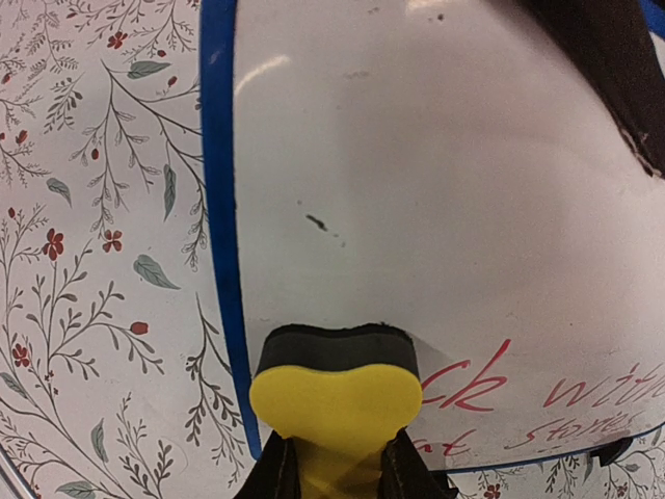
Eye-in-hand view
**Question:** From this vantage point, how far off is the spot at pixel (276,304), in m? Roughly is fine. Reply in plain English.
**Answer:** The camera sees the spot at pixel (276,304) at a depth of 0.08 meters.

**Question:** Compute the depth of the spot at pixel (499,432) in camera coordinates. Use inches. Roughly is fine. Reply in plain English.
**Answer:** Relative to the camera, the spot at pixel (499,432) sits at a depth of 5 inches.

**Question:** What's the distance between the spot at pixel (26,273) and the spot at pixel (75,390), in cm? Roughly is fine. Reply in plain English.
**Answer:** The vector from the spot at pixel (26,273) to the spot at pixel (75,390) has a length of 8 centimeters.

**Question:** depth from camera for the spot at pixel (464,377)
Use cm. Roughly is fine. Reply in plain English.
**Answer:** The spot at pixel (464,377) is at a depth of 10 centimeters.

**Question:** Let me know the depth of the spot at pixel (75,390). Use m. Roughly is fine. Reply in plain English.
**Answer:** The estimated depth of the spot at pixel (75,390) from the camera is 0.16 meters.

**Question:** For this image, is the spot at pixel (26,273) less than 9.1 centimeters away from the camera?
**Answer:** No.

